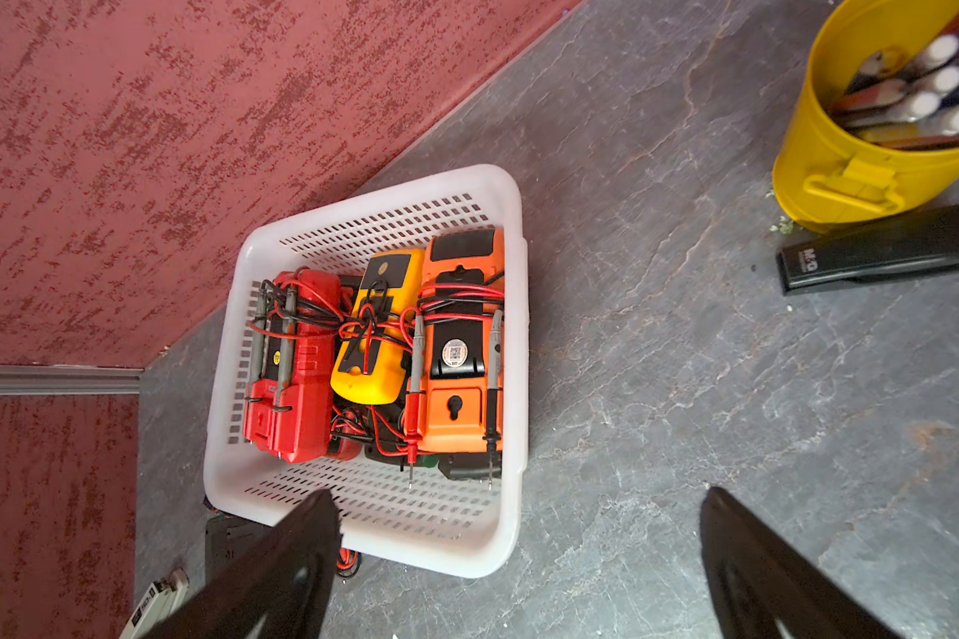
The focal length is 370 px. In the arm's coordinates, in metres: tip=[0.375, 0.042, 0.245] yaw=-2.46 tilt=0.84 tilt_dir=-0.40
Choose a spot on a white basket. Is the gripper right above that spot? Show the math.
White basket: pixel (447, 526)
Spot straight below the gripper: (652, 438)
Offset right in the picture ≈ -0.132 m
Offset up in the picture ≈ -0.056 m
Picture right, in the arm's axes = (cos(yaw), sin(yaw)) = (cos(-2.46), sin(-2.46)) = (-0.777, -0.630)
Picture up, in the arm's axes = (-sin(yaw), cos(yaw)) = (0.630, -0.777)
Move = offset right × picture right + offset up × picture up = -0.132 × (-0.777, -0.630) + (-0.056) × (0.630, -0.777) = (0.067, 0.127) m
New position = tip + move = (0.375, 0.042) + (0.067, 0.127) = (0.442, 0.169) m
Length of the move = √(0.067² + 0.127²) = 0.144 m
Lined up (within 0.02 m)? 0.144 ≥ 0.02, so no
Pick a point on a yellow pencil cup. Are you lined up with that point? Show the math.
Yellow pencil cup: pixel (842, 180)
Spot straight below the gripper: (652, 438)
Offset right in the picture ≈ 0.122 m
Offset up in the picture ≈ 0.136 m
Picture right, in the arm's axes = (cos(yaw), sin(yaw)) = (cos(-2.46), sin(-2.46)) = (-0.777, -0.630)
Picture up, in the arm's axes = (-sin(yaw), cos(yaw)) = (0.630, -0.777)
Move = offset right × picture right + offset up × picture up = 0.122 × (-0.777, -0.630) + 0.136 × (0.630, -0.777) = (-0.009, -0.183) m
New position = tip + move = (0.375, 0.042) + (-0.009, -0.183) = (0.366, -0.141) m
Length of the move = √((-0.009)² + (-0.183)²) = 0.183 m
Lined up (within 0.02 m)? 0.183 ≥ 0.02, so no
